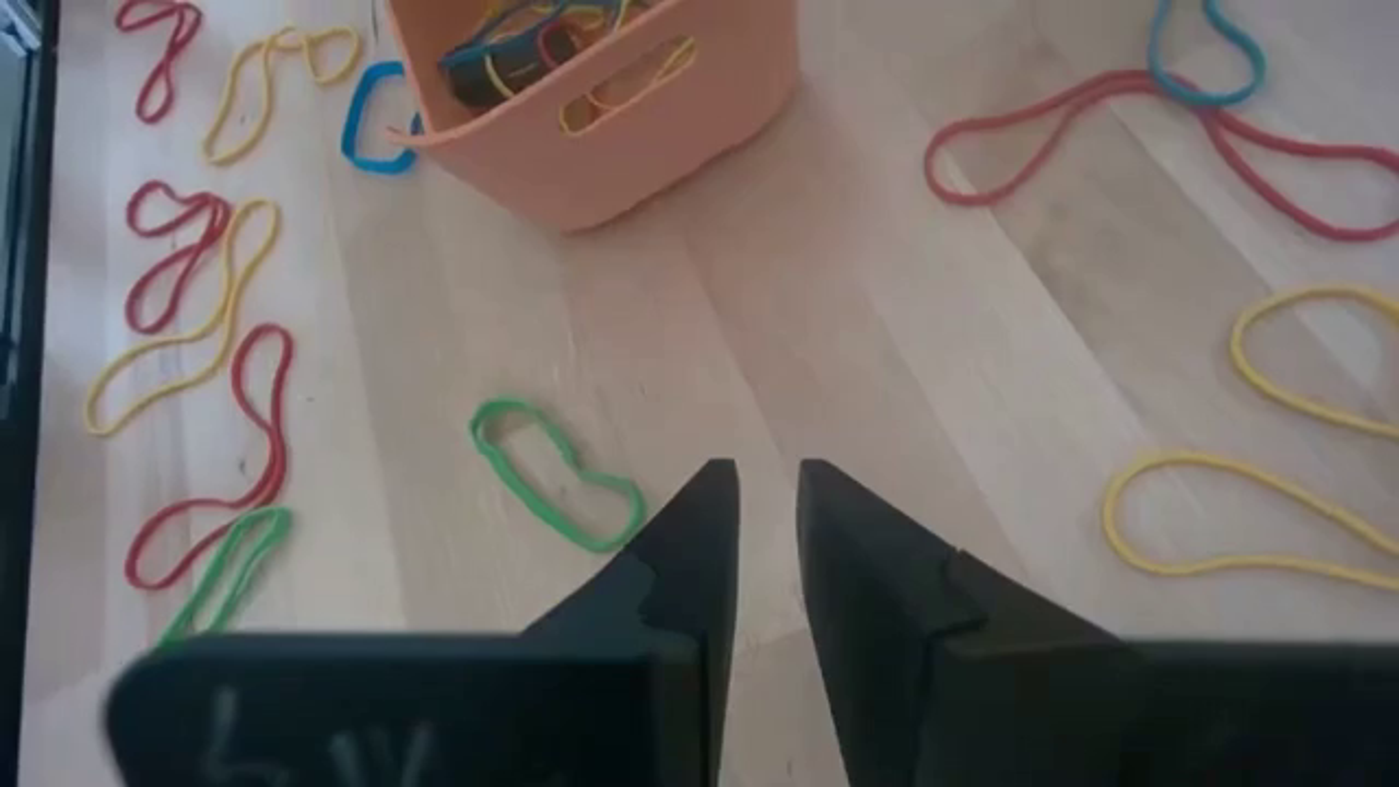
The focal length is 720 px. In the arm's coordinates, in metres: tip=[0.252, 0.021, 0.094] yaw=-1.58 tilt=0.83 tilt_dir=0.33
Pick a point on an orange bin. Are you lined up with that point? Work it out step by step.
Orange bin: at (565, 175)
Going straight down, the gripper lands at: (862, 597)
Error right in the image ~ -0.077 m
Error up in the image ~ 0.131 m
Image right, in the arm's axes = (cos(yaw), sin(yaw)) = (cos(-1.58), sin(-1.58)) = (-0.009, -1.000)
Image up, in the arm's axes = (-sin(yaw), cos(yaw)) = (1.000, -0.009)
Move = error right * image right + error up * image up = -0.077 * (-0.009, -1.000) + 0.131 * (1.000, -0.009) = (0.132, 0.076) m
Target = tip + move = (0.252, 0.021) + (0.132, 0.076) = (0.384, 0.097) m
Distance to move = sqrt(0.132**2 + 0.076**2) = 0.152 m
Lined up (within 0.02 m)? 0.152 >= 0.02, so no
